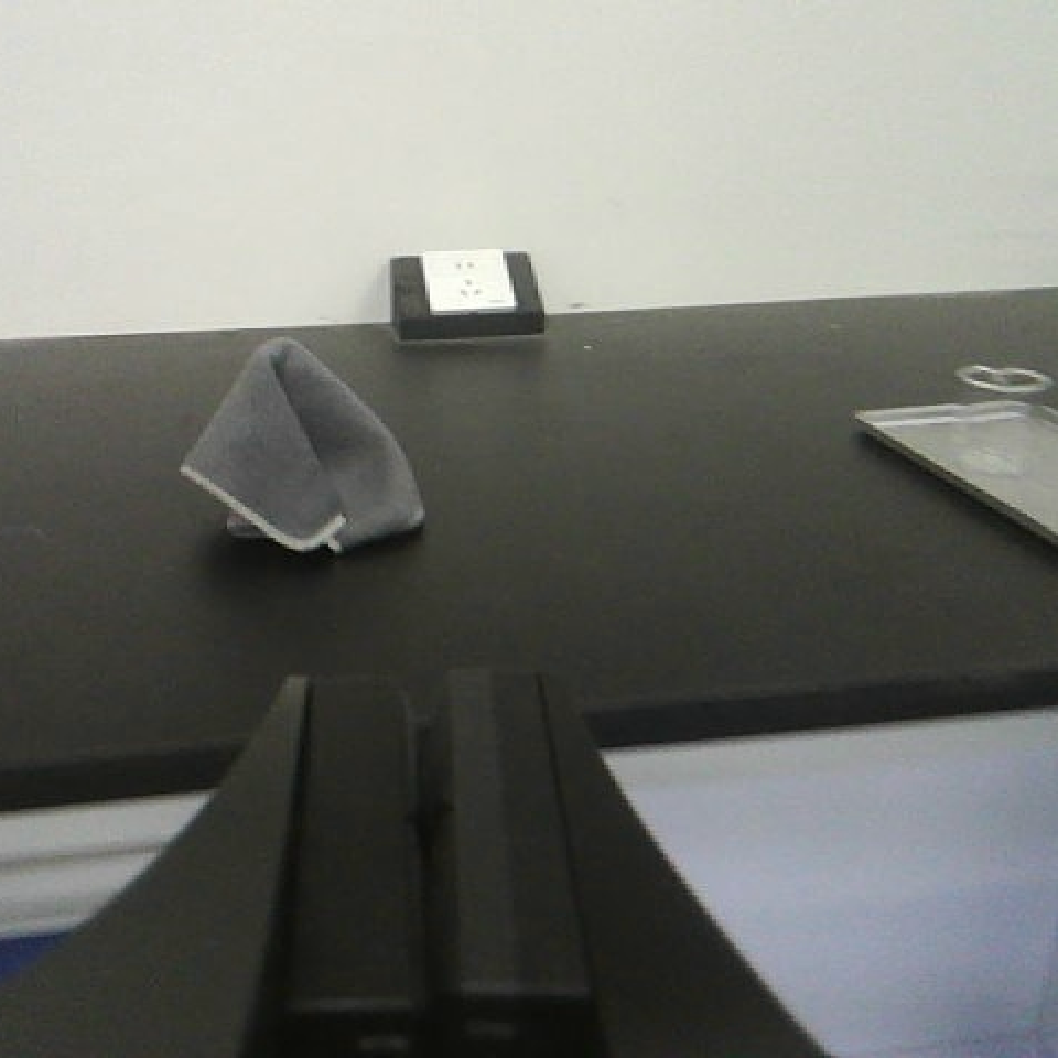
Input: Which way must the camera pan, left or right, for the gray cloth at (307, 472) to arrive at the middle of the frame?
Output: Left
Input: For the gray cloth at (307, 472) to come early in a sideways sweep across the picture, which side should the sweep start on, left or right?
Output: Left
